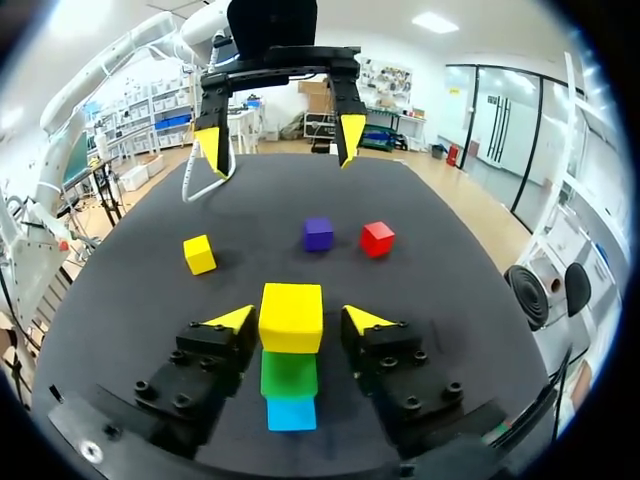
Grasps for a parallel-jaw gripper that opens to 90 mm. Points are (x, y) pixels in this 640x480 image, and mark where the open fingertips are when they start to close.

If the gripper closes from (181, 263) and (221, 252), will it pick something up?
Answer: Yes

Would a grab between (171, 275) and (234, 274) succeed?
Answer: No

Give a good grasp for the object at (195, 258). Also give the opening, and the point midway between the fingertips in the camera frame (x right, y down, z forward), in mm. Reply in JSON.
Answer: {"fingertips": [[181, 265], [222, 253]], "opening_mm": 53, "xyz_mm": [-124, 33, 229]}

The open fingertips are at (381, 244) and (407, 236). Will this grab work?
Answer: No

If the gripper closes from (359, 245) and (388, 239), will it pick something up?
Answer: Yes

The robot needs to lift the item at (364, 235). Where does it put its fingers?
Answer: [[350, 233], [389, 260]]

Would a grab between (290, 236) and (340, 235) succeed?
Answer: Yes

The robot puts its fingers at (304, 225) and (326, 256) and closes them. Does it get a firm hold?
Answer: Yes

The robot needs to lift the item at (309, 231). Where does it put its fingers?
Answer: [[292, 241], [340, 238]]

